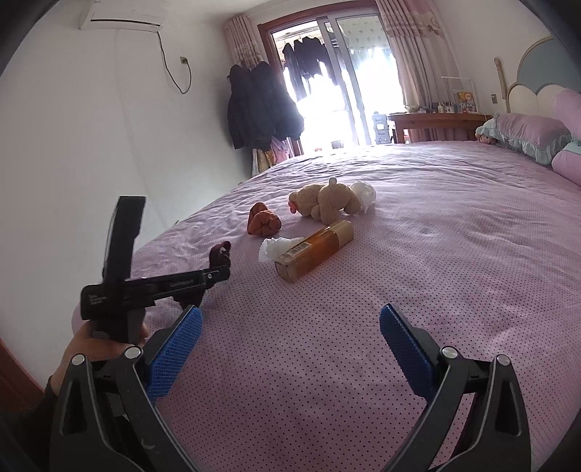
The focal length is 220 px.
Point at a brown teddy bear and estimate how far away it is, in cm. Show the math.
Pixel: (321, 202)
Edge pixels: (299, 213), (352, 190)
Apparent size = √((352 - 299)² + (213 - 190)²) = 58 px
Physical size ≈ 10.3 cm
Distance = focal length × physical size / apparent size = 220 × 10.3 / 58 = 39.1 cm
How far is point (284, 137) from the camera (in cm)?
220.9
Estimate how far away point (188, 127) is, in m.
1.572
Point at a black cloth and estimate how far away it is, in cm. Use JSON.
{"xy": [263, 110], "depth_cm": 193.3}
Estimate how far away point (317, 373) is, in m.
0.151
